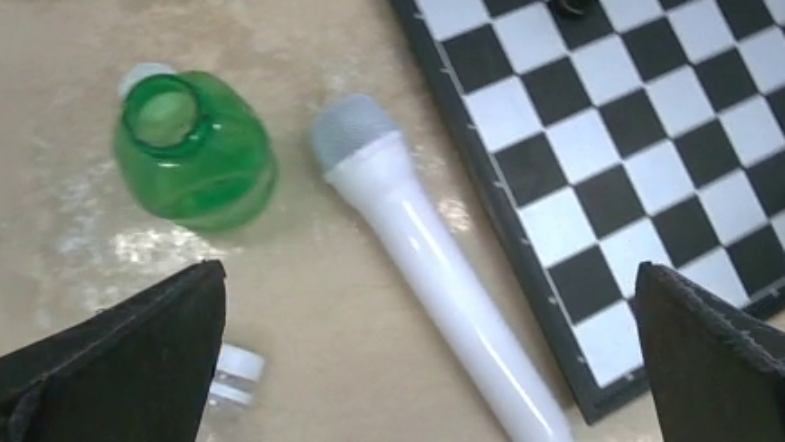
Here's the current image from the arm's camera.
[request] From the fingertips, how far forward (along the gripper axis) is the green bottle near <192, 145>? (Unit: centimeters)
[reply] 8.7 centimeters.
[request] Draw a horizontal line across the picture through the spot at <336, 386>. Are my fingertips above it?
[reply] Yes.
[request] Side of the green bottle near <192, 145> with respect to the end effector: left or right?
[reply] Left.
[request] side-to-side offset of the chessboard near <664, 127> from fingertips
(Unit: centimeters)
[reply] Right 12.9 centimeters.
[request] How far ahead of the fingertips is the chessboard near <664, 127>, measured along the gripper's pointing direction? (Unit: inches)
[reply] 8.5 inches.
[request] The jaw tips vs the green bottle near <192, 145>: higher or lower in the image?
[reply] Lower.
